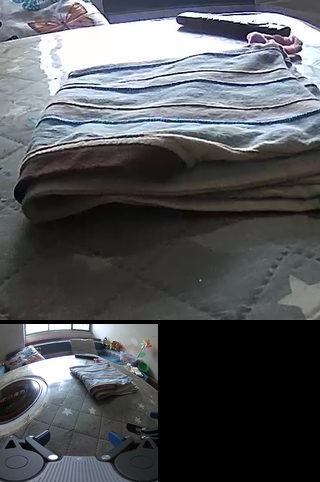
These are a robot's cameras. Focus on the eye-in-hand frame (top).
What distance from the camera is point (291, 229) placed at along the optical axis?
22.7cm

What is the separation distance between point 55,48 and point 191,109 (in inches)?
13.97

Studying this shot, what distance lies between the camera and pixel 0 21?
1561 millimetres

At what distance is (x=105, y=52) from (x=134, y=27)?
0.465 ft

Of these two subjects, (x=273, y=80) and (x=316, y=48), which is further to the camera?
(x=316, y=48)

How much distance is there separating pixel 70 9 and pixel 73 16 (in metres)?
0.042

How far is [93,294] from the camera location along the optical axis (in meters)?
0.195

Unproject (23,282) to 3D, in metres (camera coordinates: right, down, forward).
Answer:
(-0.066, 0.057, 0.205)

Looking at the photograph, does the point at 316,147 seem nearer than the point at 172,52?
Yes

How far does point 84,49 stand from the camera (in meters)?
0.572

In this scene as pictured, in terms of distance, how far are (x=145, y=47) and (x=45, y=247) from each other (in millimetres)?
384

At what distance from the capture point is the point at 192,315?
0.181 metres

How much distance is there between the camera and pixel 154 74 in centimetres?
37.9

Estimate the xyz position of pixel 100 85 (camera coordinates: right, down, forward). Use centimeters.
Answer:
(-4.7, -6.1, 36.1)

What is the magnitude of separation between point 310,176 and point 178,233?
85mm

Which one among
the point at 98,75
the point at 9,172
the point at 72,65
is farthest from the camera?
the point at 72,65

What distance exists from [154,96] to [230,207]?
4.86 inches

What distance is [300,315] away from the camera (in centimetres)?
17.7

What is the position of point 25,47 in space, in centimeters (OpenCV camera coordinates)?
(-19.3, -17.0, 62.7)

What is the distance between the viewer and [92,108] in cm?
31.1

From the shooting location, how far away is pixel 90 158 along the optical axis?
0.238 metres

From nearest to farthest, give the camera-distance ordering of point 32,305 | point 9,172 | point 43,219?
point 32,305 → point 43,219 → point 9,172

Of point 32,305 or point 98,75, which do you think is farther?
point 98,75
